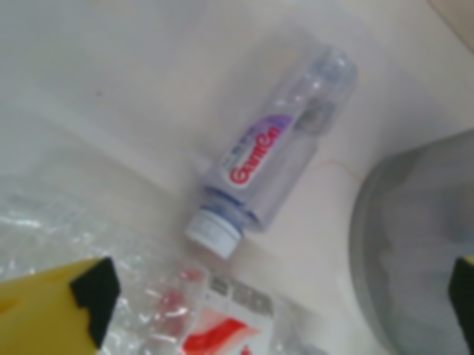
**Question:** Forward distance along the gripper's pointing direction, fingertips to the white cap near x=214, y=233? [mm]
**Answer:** 89 mm

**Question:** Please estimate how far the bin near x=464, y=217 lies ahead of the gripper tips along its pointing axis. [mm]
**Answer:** 115 mm

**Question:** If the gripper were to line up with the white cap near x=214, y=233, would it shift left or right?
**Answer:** left

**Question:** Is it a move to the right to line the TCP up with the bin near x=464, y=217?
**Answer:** yes

